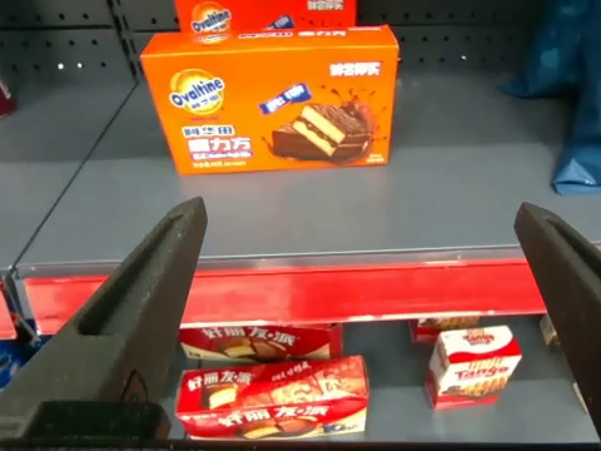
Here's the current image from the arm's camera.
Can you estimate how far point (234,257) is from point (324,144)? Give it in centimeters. About 11.8 cm apart.
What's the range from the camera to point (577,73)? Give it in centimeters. Close to 40.2 cm.
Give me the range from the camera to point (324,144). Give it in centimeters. I'd say 33.0 cm.
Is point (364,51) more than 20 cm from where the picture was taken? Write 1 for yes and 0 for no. 1
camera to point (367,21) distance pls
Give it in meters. Point (367,21) sits about 0.460 m away.
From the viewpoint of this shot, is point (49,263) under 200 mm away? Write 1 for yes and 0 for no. 0
